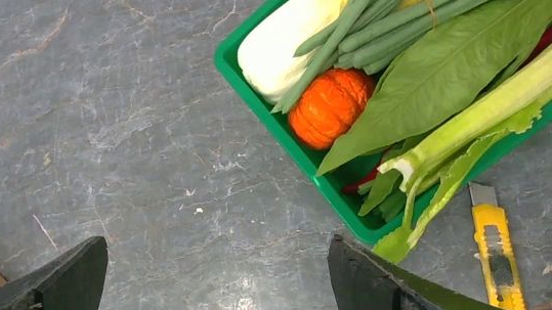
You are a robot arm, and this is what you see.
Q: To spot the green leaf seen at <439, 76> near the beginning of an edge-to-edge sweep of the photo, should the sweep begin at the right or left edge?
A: Right.
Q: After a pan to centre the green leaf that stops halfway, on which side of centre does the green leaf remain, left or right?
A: Right.
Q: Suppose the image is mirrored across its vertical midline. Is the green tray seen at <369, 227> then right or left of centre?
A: Left.
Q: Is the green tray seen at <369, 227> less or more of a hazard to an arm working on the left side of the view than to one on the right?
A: Less.
